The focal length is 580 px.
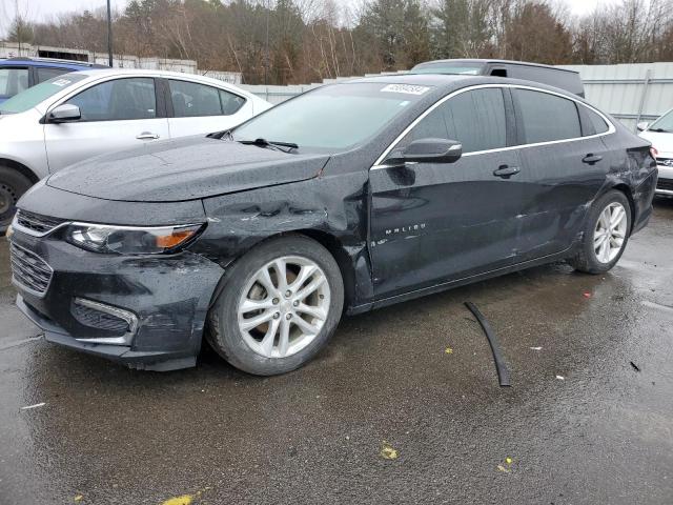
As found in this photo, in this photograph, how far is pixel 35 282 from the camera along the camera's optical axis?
286cm

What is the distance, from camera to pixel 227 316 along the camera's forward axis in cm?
288

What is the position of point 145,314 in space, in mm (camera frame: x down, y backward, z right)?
(283, -2670, -879)

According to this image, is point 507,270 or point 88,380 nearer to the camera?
point 88,380

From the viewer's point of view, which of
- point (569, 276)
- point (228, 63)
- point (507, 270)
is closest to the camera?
point (507, 270)

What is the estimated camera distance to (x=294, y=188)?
9.97ft

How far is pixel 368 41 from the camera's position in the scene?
35594 mm

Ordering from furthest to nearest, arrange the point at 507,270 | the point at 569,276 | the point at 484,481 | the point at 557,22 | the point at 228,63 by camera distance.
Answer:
the point at 228,63 > the point at 557,22 > the point at 569,276 > the point at 507,270 > the point at 484,481

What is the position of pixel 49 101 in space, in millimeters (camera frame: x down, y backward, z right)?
(-1484, -5699, -2818)

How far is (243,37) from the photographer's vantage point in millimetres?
38188

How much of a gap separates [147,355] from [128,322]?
0.59 feet

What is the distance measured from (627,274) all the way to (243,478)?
4.34 metres

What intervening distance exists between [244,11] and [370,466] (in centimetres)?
3980

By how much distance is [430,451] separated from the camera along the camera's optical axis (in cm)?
258

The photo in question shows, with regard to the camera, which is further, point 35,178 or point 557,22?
point 557,22

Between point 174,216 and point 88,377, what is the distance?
1063 mm

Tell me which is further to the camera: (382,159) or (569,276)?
(569,276)

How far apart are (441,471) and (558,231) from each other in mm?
2689

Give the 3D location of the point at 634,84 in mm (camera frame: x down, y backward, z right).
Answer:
(-3912, -13516, 6954)

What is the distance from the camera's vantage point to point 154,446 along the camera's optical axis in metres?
2.53

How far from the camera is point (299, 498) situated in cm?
225

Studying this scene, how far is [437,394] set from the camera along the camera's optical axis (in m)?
3.07

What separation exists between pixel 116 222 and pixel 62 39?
4217 centimetres
